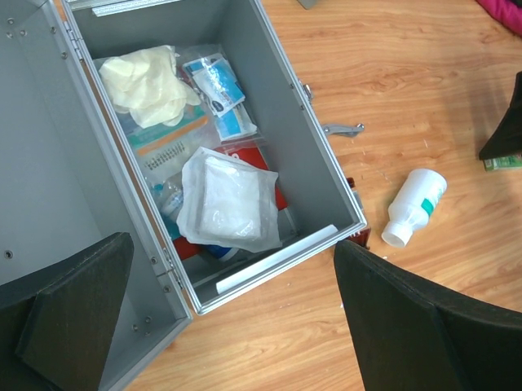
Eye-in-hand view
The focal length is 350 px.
viewer distance to the white bottle @ [424, 186] = 42 cm.
viewer distance to the grey case @ [14, 185] = 20 cm.
viewer distance to the white plastic packet @ [227, 215] = 32 cm.
the grey case @ [14, 185] distance from the white plastic packet @ [227, 215] = 17 cm.
est. length of the white bottle @ [424, 186] = 10 cm.
